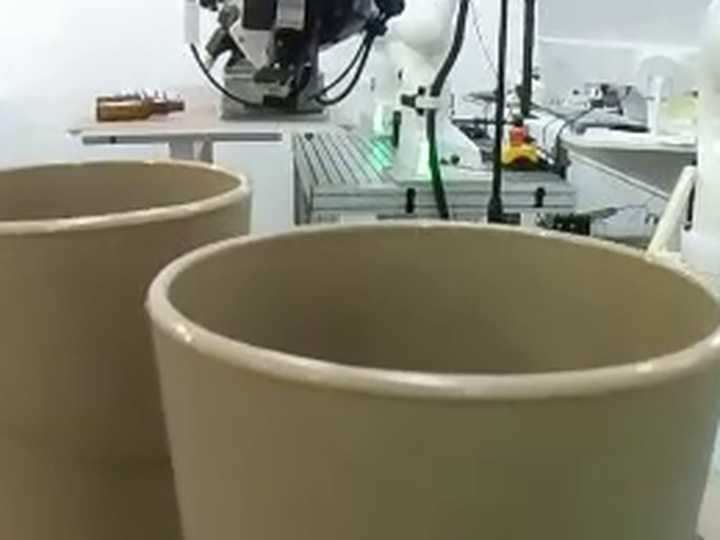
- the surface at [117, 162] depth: 0.256 m
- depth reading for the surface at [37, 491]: 0.196 m
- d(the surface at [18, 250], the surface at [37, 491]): 0.051 m
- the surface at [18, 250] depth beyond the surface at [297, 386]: 0.073 m
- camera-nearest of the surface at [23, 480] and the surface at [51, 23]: the surface at [23, 480]
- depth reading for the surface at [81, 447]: 0.194 m
